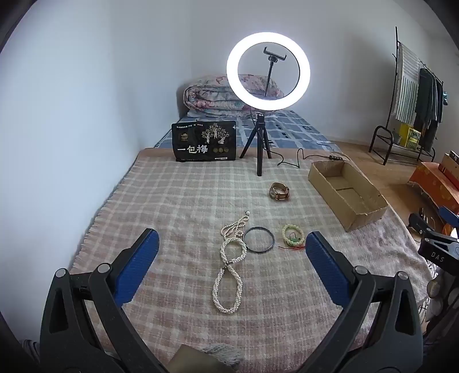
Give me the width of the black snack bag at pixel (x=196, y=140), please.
Approx. 0.145 m
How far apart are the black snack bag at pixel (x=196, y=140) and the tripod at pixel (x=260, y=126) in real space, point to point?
Approx. 0.231 m
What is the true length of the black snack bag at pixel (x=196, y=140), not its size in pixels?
Approx. 0.234 m
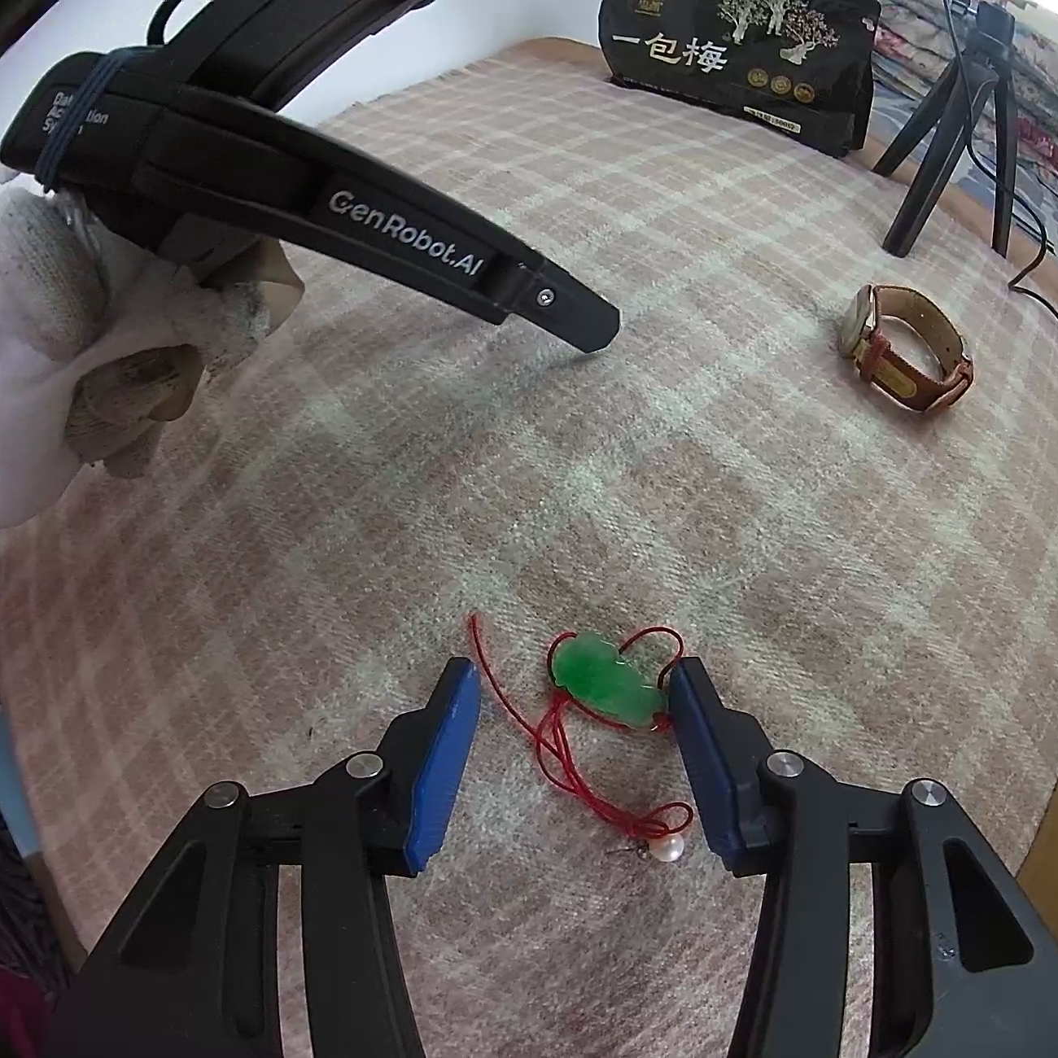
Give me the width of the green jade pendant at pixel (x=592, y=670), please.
Approx. 0.015 m
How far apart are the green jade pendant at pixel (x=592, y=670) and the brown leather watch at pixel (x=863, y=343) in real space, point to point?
Approx. 0.148 m
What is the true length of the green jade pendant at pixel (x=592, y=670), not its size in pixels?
Approx. 0.030 m
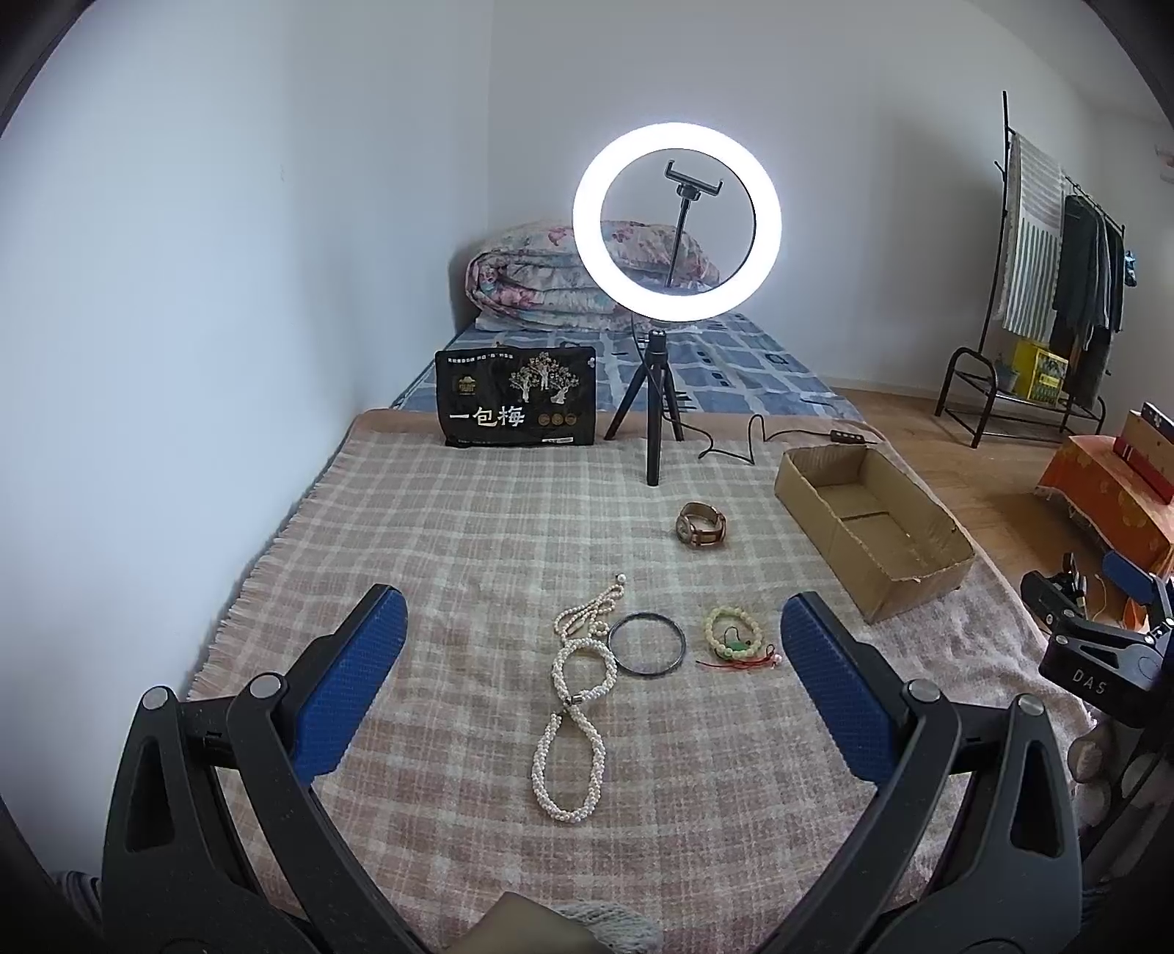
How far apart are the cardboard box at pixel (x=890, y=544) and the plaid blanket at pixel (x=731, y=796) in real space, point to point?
Approx. 0.386 m
